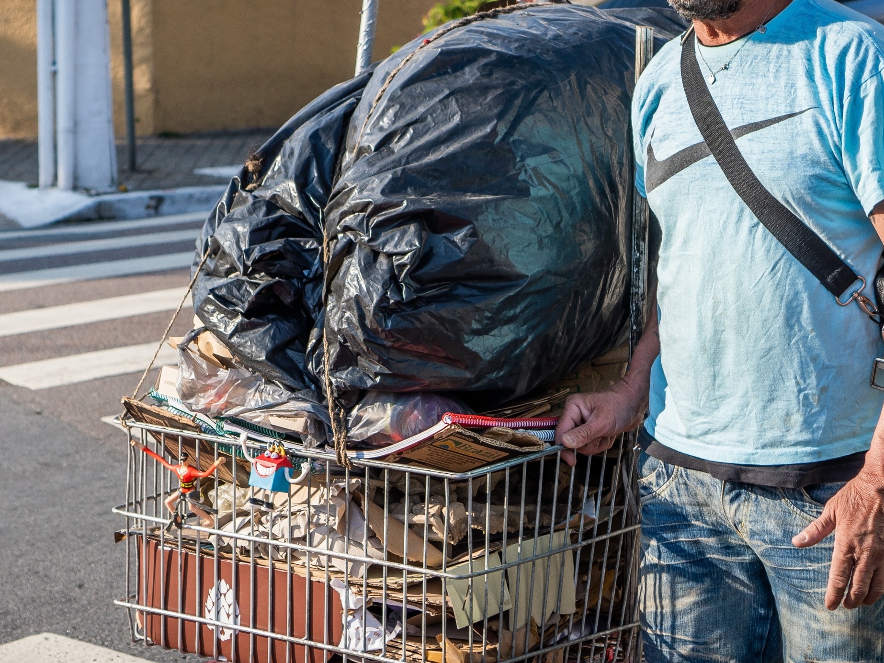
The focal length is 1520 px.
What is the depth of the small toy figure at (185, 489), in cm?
258.4
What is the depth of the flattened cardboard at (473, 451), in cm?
232.6
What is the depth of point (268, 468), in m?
2.428
